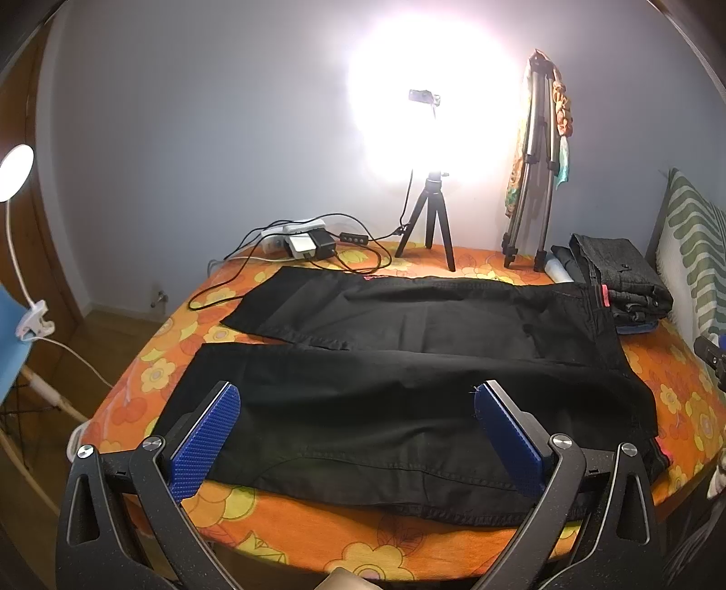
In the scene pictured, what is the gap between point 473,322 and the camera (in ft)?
1.298

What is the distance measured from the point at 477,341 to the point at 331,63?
61.0cm

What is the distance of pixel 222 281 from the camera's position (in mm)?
534

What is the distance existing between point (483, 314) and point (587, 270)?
0.280 metres

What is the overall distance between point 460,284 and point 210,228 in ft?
2.213

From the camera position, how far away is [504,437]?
7.8 centimetres

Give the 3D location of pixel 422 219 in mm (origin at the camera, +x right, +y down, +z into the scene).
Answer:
(149, -190, 610)

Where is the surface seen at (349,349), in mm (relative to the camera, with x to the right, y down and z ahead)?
(-11, 60, 352)

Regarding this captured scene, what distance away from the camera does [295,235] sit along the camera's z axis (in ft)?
1.886

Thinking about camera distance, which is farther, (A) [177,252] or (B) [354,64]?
(A) [177,252]

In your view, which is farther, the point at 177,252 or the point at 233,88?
the point at 177,252

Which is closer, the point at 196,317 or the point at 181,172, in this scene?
the point at 196,317

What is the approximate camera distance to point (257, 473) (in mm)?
212

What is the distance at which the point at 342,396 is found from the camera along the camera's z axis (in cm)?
27.3

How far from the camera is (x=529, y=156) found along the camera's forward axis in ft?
1.397

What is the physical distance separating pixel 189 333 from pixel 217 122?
1.720 ft

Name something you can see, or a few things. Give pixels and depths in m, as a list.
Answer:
- power strip (308,225): 0.584 m
- black pants (409,363): 0.285 m

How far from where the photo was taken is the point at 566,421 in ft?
0.734
